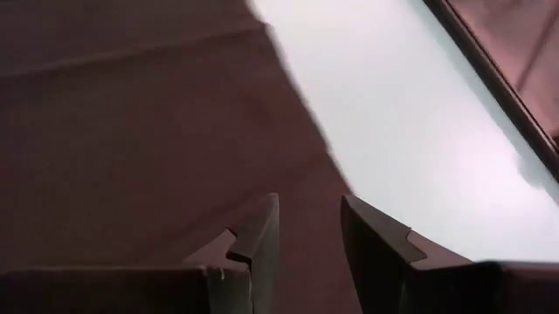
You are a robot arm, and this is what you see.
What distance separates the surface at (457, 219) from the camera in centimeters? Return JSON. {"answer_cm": 25.5}
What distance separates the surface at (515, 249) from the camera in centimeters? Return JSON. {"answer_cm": 27.9}
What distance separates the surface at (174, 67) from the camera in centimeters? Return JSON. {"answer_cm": 18.0}
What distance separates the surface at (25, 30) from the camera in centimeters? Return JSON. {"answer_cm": 15.0}
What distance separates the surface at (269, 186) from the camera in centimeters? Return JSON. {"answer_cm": 18.2}
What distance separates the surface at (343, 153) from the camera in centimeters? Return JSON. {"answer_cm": 22.0}
